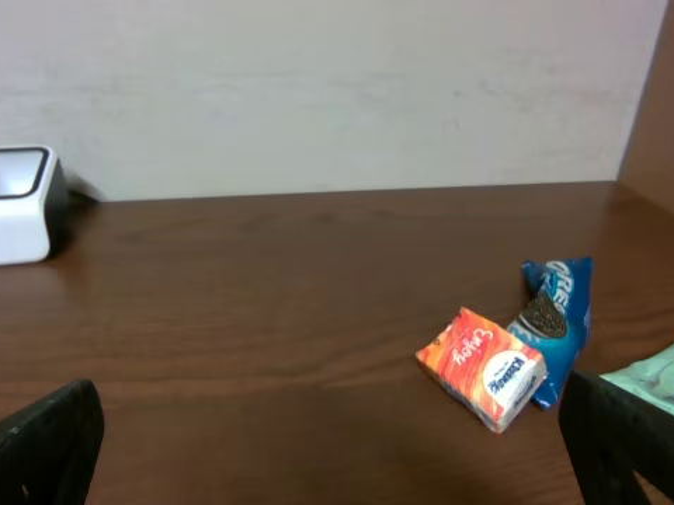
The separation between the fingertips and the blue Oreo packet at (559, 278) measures 34.9 centimetres.
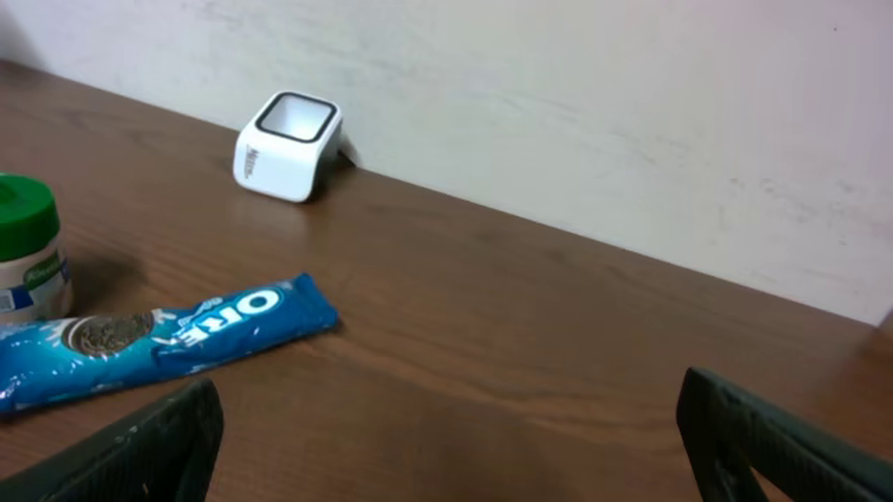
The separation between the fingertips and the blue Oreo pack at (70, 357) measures 25.0 centimetres.
